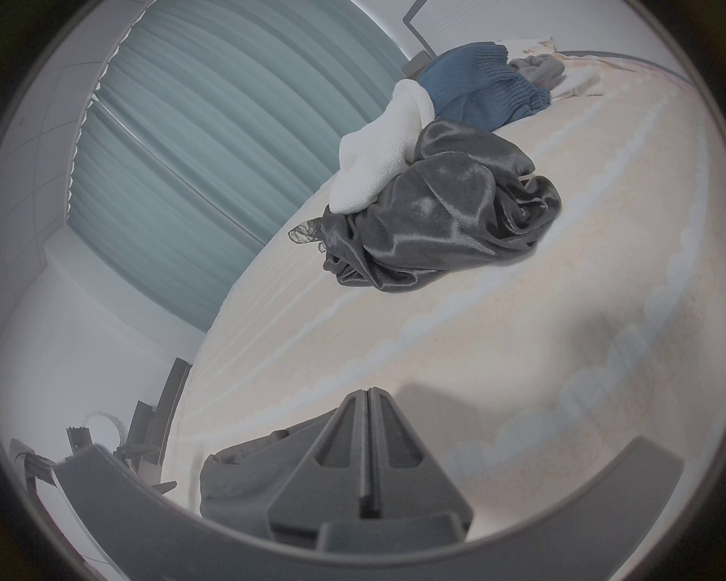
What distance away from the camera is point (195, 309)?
1.825m

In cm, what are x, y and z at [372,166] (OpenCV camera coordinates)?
(0.9, -11.5, 16.3)

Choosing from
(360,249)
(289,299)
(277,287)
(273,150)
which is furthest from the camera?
(273,150)

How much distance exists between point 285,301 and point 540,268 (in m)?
0.320

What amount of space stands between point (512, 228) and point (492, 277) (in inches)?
1.27

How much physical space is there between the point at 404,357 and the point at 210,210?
178.2 cm

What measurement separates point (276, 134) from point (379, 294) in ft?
4.760

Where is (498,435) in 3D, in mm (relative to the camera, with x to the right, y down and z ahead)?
(57, 61, 60)

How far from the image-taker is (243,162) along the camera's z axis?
1.077 m

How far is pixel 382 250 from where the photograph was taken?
144 mm

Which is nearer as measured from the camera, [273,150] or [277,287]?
[277,287]

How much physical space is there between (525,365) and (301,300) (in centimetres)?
25.4

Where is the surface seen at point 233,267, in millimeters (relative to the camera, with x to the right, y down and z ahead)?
(-1178, -210, 1598)

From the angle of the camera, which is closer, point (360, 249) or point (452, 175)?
point (452, 175)

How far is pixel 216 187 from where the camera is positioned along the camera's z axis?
44.86 inches

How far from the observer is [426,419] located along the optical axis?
0.085 metres

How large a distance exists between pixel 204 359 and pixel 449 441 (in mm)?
909

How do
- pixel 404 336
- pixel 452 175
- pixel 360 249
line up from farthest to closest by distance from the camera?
1. pixel 360 249
2. pixel 404 336
3. pixel 452 175

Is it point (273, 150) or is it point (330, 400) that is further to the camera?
point (273, 150)

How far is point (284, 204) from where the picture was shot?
1338 mm

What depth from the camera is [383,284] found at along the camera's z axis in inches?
5.94

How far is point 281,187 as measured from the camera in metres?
1.250

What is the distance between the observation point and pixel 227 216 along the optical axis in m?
1.302
